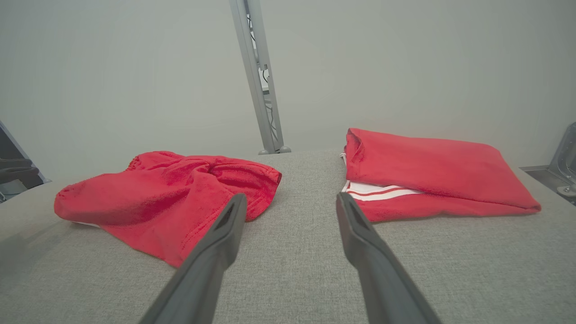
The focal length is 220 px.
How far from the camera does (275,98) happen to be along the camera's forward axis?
0.673 metres

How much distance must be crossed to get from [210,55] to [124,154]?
485mm

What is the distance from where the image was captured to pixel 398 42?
564 millimetres

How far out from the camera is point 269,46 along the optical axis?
600 mm

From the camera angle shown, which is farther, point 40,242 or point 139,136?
point 139,136

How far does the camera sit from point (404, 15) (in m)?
0.532

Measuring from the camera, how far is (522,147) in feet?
2.225

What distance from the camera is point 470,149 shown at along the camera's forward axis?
0.952 ft

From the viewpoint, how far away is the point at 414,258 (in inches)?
7.71

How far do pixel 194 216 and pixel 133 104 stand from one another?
68.0 cm

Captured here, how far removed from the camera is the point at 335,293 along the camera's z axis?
0.179 m

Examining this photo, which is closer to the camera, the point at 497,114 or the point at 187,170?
the point at 187,170

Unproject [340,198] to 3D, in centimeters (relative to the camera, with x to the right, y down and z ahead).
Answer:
(2.4, 0.8, 9.8)

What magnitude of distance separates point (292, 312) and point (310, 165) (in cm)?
23.9

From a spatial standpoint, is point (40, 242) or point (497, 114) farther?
point (497, 114)

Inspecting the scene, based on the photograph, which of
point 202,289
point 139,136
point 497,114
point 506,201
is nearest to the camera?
point 202,289

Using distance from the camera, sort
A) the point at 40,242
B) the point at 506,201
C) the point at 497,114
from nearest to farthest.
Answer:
1. the point at 506,201
2. the point at 40,242
3. the point at 497,114

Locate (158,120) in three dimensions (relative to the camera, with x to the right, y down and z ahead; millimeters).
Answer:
(-423, -194, 718)

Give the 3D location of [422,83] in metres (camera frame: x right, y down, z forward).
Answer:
(0.380, -0.269, 0.612)

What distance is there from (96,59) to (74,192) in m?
0.580

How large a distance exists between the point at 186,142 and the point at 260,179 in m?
0.587

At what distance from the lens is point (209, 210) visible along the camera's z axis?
22.1 centimetres

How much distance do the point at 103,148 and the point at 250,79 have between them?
600 millimetres
